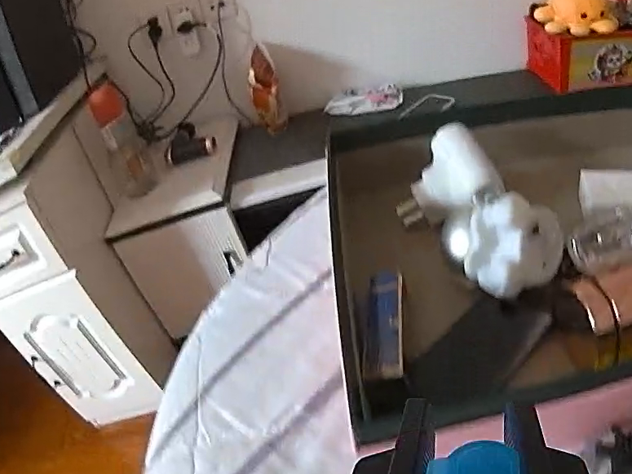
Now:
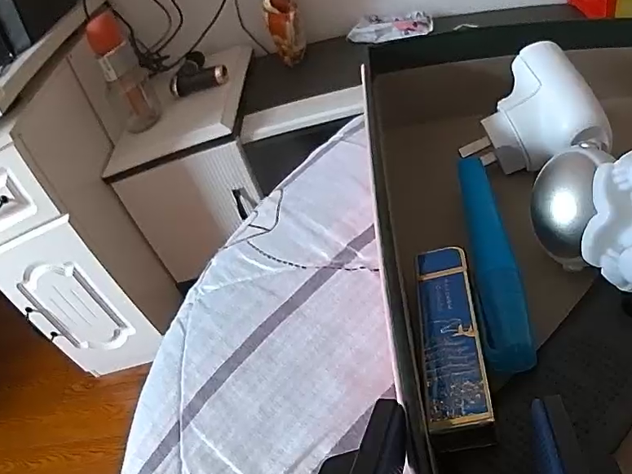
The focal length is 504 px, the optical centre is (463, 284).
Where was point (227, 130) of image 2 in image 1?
[218, 197]
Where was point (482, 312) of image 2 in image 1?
[402, 312]
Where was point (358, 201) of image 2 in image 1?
[324, 248]
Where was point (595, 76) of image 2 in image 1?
[502, 146]
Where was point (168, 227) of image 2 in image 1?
[164, 286]
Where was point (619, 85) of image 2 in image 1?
[526, 150]
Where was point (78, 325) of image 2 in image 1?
[81, 374]
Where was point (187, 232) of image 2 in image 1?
[181, 292]
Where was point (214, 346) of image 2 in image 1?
[222, 349]
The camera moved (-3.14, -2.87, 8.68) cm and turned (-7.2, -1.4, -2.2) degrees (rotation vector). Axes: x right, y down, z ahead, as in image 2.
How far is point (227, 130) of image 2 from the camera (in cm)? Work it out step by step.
Same point in image 1: (218, 197)
Lens distortion: too large to triangulate
Depth by eye ≈ 81.7 cm
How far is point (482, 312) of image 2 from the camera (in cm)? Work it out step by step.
Same point in image 1: (402, 312)
Lens distortion: small
With the camera's turn undone = (402, 312) rotated by (7.2, 1.4, 2.2) degrees = (415, 246)
Parallax in x = 415 - 482 = -67 px
Pixels from centre = 415 - 463 = -48 px
Depth = (focal length × move right - pixels from centre × move ahead) / parallax = (504 × (-3.14) - (-48) × 8.68) / (-67) = (-1582.56 - (-416.64)) / (-67) = -1165.92 / (-67) = 17.4 cm
